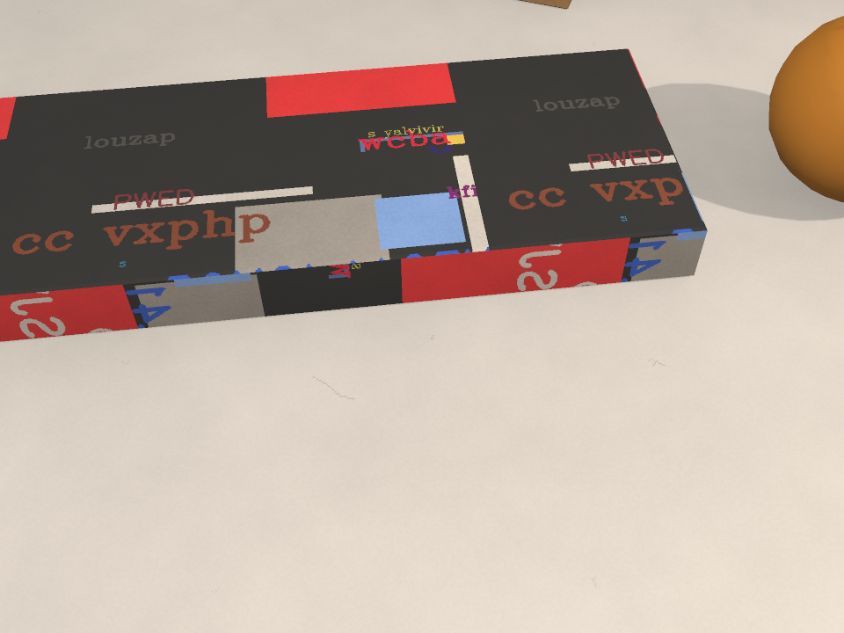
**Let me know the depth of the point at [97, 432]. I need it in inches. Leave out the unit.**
10.3

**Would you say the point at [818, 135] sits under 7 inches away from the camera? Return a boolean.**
False

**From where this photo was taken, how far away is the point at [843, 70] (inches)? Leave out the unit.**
11.1

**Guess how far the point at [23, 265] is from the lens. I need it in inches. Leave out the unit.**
10.8

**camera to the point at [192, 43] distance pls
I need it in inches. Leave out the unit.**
14.8

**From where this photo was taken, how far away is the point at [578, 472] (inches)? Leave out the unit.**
10.0

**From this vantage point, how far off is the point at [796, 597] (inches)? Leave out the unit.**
9.1

